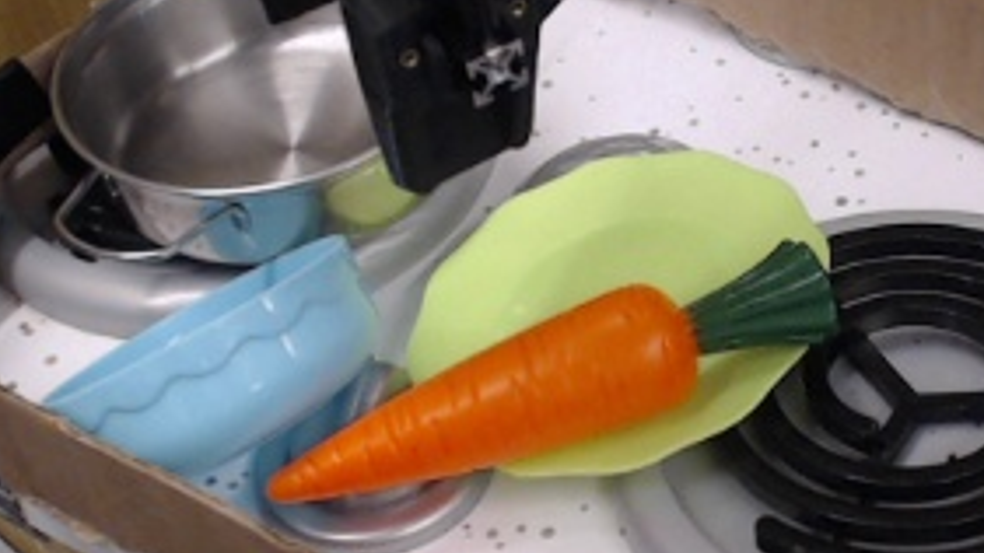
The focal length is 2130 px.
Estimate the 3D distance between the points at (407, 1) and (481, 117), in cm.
4.0
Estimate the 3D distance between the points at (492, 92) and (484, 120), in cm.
3.5
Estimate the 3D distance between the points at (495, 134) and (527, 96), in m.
0.01
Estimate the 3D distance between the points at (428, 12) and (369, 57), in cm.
1.7
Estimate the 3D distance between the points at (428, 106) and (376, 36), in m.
0.02
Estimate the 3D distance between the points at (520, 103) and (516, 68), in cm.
3.3
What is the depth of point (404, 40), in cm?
33.7
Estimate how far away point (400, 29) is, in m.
0.34
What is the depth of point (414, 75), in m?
0.34
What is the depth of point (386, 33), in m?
0.34
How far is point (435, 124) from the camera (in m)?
0.37
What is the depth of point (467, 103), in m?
0.37
